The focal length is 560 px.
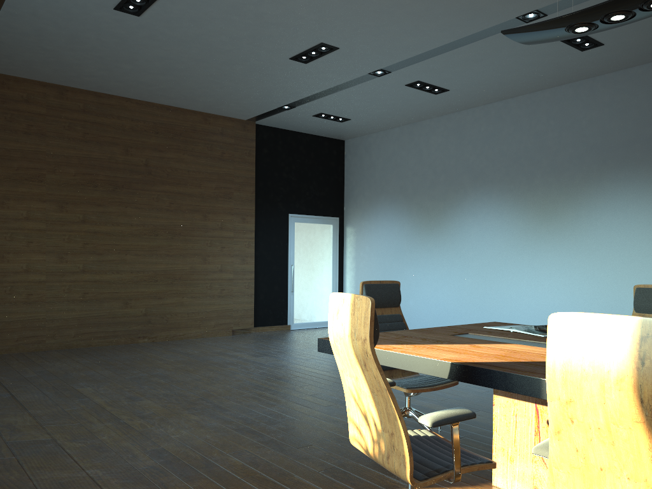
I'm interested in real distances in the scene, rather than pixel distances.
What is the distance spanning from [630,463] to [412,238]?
8458 mm

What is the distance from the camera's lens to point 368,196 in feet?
35.2

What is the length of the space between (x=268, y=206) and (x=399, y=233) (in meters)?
2.41

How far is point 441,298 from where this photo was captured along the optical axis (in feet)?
30.6

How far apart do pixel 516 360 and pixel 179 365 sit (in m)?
4.96

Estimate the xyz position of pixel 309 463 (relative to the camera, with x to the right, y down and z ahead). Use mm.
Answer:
(-105, 1202, 3509)

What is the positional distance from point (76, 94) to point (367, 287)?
19.8 ft

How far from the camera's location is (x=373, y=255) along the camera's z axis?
34.9 ft

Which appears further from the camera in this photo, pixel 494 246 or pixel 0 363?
pixel 494 246

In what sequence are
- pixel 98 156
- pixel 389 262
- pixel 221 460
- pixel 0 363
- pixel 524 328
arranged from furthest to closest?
1. pixel 389 262
2. pixel 98 156
3. pixel 0 363
4. pixel 524 328
5. pixel 221 460

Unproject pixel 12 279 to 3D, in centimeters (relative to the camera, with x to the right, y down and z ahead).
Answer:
(-421, 12, 757)

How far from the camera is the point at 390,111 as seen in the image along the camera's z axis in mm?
9119

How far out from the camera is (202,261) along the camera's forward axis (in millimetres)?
9288

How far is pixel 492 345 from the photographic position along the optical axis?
10.4 feet

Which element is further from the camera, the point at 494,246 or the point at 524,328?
the point at 494,246

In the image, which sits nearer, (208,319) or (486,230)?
(486,230)

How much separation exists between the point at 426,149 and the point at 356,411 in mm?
7719

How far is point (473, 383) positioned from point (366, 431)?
1.71 ft

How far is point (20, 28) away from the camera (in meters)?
6.01

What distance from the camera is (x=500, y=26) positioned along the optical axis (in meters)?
5.83

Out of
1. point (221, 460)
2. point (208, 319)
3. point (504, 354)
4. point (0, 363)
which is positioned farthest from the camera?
point (208, 319)

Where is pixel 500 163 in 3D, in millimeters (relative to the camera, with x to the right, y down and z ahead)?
(2619, -1598, 8452)

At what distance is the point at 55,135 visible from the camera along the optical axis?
7.87 meters
